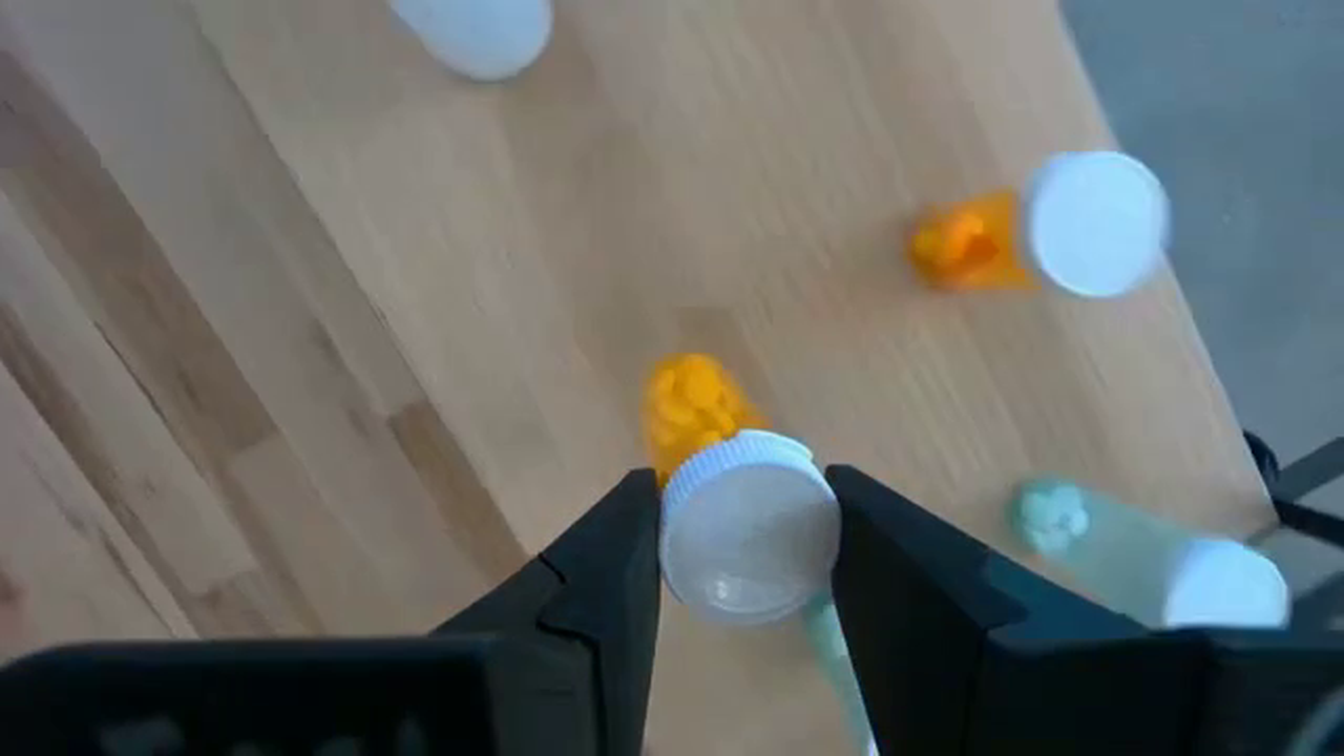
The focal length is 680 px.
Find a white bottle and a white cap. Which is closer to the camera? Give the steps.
White bottle: at (488, 34), depth ≈ 14.3 cm
White cap: at (748, 544), depth ≈ 9.3 cm
Depths: 9.3 < 14.3
Closer to the camera: white cap
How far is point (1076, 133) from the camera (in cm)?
18.6
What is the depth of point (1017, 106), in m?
0.184
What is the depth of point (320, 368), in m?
0.317
